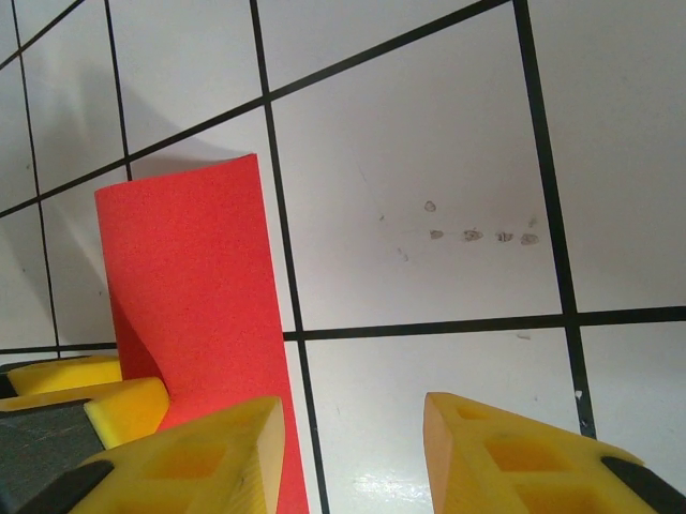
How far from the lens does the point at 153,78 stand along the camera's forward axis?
8.37 inches

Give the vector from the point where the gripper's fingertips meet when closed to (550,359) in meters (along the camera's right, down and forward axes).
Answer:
(0.061, -0.005, 0.035)

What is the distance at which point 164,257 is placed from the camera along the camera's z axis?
0.210 meters

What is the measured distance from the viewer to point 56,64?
25.8 centimetres

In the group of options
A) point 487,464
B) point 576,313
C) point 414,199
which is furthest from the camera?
point 414,199

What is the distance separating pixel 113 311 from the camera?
0.742 ft

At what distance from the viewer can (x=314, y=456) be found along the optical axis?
174mm

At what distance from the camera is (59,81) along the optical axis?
10.15 inches

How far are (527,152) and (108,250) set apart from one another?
21.0 cm

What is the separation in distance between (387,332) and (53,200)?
24.1 cm

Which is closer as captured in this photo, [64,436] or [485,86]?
[485,86]

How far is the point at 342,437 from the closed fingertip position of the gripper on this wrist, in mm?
82

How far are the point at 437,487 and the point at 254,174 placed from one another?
5.56 inches

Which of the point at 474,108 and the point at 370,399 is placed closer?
the point at 474,108

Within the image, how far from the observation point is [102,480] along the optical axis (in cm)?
6.0

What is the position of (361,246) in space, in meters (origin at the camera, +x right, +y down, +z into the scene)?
(0.007, -0.005, 0.158)

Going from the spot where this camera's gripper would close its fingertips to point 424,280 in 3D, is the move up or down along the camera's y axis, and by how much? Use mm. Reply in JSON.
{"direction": "up", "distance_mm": 28}

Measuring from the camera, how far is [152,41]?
21.2 cm

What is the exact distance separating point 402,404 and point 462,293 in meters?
0.047

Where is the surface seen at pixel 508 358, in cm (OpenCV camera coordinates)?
(5.3, 3.1, 13.4)

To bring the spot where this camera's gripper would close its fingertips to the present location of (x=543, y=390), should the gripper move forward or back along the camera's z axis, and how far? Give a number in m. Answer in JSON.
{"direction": "forward", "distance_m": 0.036}

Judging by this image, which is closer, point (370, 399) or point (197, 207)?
point (370, 399)

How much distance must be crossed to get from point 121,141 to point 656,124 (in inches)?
9.33

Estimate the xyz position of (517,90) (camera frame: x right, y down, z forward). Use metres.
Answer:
(0.053, -0.052, 0.128)

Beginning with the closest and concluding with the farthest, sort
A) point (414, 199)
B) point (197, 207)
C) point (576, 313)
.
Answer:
point (576, 313), point (414, 199), point (197, 207)

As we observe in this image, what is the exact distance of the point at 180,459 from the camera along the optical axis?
71 millimetres
